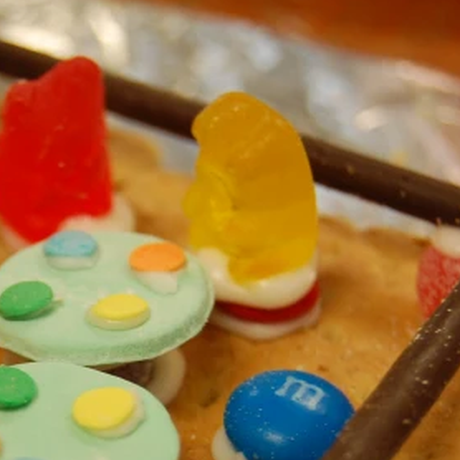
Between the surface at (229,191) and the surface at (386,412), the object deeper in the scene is the surface at (229,191).
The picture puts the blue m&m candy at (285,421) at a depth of 18.7 cm.
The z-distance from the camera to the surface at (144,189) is 24.0 cm.
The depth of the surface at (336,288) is 22.0 cm.
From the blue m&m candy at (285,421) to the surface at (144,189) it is 6.1 cm.
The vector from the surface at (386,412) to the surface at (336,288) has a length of 4.6 cm.
